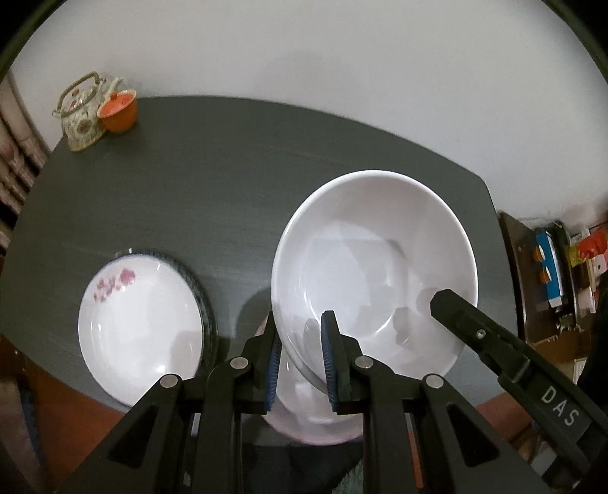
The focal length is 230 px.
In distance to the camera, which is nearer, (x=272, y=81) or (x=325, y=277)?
(x=325, y=277)

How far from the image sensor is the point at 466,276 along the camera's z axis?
0.397ft

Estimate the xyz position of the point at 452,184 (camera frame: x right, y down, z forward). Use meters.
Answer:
(0.364, -0.177, 0.463)

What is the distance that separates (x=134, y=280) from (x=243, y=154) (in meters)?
0.252

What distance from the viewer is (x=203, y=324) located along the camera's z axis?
227mm

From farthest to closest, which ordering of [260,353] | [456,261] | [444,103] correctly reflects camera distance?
[444,103], [456,261], [260,353]

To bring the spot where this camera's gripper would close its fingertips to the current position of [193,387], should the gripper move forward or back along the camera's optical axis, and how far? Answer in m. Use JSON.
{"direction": "back", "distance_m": 0.065}

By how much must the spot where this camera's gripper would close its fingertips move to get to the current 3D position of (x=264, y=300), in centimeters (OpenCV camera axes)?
(-4.4, 1.7, 14.4)

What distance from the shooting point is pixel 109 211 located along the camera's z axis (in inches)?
10.32

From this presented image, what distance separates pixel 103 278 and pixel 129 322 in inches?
2.43

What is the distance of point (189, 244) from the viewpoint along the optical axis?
27.8cm

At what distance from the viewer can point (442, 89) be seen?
32.8 cm

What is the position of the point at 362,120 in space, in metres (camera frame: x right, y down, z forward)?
(0.134, -0.304, 0.446)

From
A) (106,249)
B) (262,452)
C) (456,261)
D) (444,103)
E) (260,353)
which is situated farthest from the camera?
(444,103)

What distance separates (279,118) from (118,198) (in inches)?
12.79

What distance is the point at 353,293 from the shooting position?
0.508 ft

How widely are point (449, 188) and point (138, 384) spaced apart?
667mm

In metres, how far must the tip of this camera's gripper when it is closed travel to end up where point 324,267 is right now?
0.036

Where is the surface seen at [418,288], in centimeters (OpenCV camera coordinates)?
(8.2, 2.2, 15.0)

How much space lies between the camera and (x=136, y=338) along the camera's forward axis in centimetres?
21.4

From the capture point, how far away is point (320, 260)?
0.145 m

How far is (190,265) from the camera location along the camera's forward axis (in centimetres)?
26.8

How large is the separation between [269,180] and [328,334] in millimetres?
293

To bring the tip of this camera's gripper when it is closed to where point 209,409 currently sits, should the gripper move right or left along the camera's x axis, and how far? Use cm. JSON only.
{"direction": "left", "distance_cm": 2.6}

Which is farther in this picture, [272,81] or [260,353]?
[272,81]

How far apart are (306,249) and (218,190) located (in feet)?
0.772

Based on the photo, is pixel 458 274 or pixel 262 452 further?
pixel 262 452
